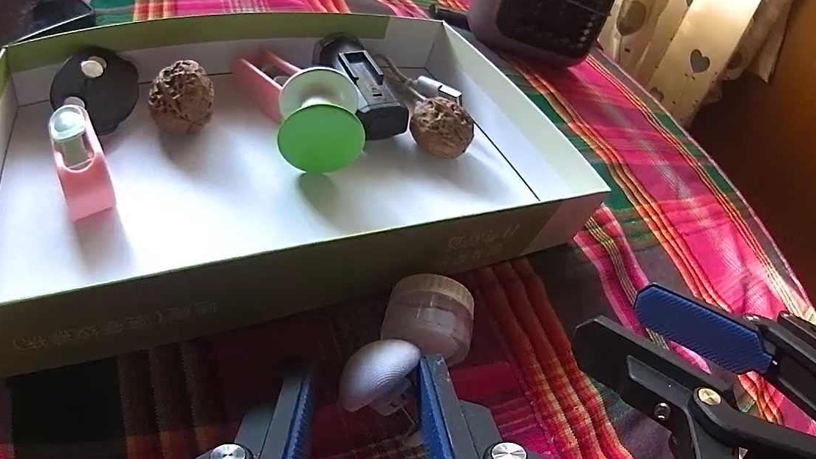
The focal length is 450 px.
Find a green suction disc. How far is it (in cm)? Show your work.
Location: (322, 137)
Opposite edges: (277, 138), (364, 138)
Apparent span = 364 - 277 = 87 px
Physical span ~ 3.3 cm
Distance from the camera = focal length * physical span / apparent span = 450 * 3.3 / 87 = 17.1 cm
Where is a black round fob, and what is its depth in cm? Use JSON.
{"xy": [94, 74], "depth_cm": 15.4}
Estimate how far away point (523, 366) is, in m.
0.151
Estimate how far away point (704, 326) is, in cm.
12.8
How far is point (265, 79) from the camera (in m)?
0.188
